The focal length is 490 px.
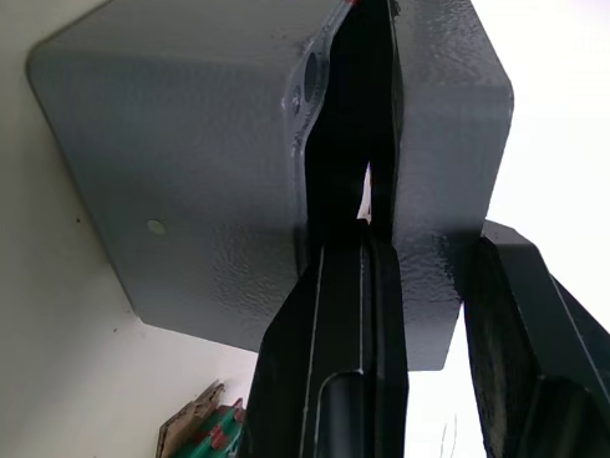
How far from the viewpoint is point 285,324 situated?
0.069 meters

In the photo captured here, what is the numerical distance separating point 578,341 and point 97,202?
7.9 centimetres

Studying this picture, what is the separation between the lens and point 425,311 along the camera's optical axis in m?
0.095

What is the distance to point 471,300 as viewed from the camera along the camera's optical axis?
3.41 inches

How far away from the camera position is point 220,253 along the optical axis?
0.091m

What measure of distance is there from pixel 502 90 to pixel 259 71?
3.4 cm

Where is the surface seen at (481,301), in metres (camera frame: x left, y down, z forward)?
(-0.030, 0.012, 0.081)

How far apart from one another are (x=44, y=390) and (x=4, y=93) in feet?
0.174

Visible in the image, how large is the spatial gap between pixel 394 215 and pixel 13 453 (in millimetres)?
76

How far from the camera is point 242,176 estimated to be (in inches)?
3.01

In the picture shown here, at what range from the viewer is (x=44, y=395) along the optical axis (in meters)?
0.091

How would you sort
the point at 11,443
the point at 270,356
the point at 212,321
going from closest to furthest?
1. the point at 270,356
2. the point at 11,443
3. the point at 212,321

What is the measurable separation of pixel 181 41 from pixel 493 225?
2.40 inches

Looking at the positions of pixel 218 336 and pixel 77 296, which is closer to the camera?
pixel 77 296

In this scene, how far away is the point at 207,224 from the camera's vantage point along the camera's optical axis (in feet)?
0.284

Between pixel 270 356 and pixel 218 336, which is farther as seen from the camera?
pixel 218 336

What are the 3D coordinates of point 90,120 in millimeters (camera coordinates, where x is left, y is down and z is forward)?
(33, -17, 75)

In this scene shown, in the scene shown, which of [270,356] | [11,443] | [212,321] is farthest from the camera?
[212,321]

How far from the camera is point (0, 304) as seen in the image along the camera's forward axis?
0.076 m

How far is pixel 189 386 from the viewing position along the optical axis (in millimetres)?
159

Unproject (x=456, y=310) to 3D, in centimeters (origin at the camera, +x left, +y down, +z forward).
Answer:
(-3.0, 1.6, 9.4)

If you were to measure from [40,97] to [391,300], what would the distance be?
0.060 m
